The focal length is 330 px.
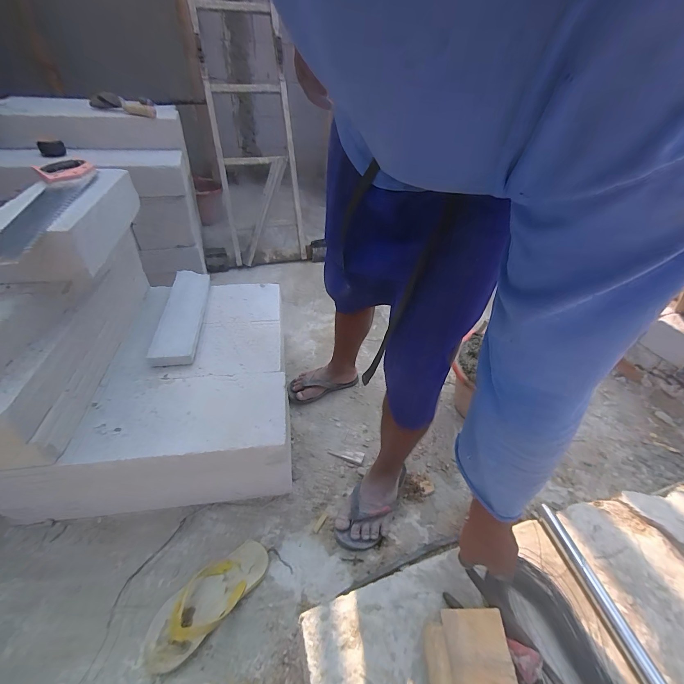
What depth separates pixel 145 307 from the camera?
973mm

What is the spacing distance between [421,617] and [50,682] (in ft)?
2.030

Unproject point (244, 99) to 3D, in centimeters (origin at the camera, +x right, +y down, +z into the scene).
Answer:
(-69.5, -173.4, 233.7)

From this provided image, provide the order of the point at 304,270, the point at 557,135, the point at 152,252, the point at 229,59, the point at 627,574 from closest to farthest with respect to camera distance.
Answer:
the point at 557,135, the point at 627,574, the point at 152,252, the point at 304,270, the point at 229,59

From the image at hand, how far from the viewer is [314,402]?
98.1 cm

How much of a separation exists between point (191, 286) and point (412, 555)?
91.9 cm

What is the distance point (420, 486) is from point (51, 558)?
0.817 metres

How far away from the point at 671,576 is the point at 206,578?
82.3cm

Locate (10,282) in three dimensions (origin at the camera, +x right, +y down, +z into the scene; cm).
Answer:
(-63.6, -11.4, 62.8)

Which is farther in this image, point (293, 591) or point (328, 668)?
point (293, 591)

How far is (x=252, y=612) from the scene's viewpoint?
0.625 metres

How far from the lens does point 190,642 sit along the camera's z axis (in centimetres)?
57.6

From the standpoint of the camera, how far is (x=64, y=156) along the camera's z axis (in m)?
1.111

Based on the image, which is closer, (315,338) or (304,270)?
(315,338)

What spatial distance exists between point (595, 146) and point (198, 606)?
0.833 metres

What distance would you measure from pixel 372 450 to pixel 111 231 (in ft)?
2.720

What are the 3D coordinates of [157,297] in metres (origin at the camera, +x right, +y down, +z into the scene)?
(-0.585, -0.140, 1.039)

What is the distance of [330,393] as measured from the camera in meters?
1.004

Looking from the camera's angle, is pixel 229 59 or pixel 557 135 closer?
pixel 557 135

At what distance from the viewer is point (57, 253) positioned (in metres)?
0.560

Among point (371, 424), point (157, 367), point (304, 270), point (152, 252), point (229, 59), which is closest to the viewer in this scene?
point (157, 367)

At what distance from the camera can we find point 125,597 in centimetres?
63.3

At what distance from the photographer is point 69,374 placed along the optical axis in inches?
25.32
